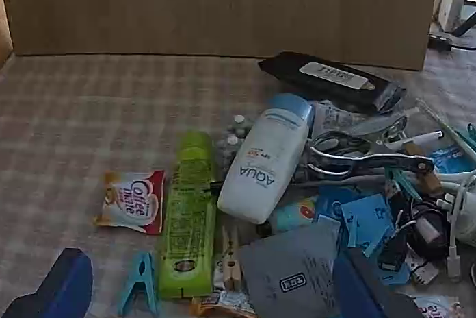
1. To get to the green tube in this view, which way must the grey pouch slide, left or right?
Left.
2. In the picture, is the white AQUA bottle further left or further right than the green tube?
Right.
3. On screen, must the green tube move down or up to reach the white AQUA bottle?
Up.
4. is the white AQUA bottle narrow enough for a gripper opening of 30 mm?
No.
